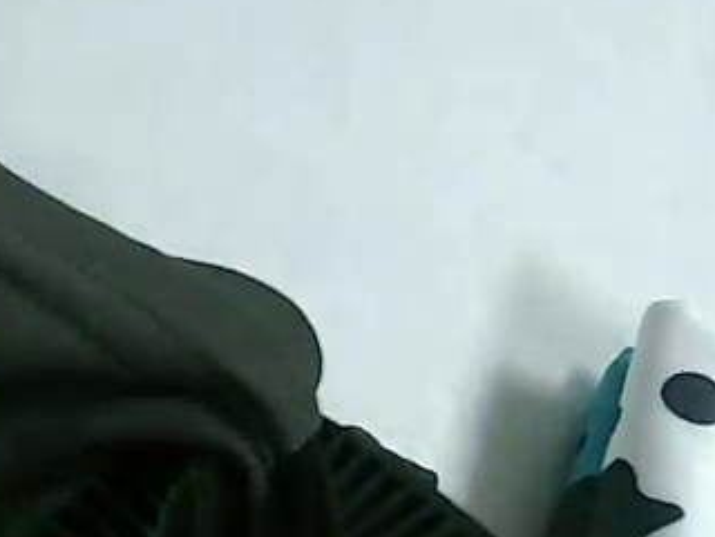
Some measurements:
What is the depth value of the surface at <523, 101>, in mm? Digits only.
243

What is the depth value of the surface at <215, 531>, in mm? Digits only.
124

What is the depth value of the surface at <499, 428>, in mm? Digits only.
212

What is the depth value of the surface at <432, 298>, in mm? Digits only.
216

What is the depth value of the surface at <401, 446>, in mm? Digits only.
202

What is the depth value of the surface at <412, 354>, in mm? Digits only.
210

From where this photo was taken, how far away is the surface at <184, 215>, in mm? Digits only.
202

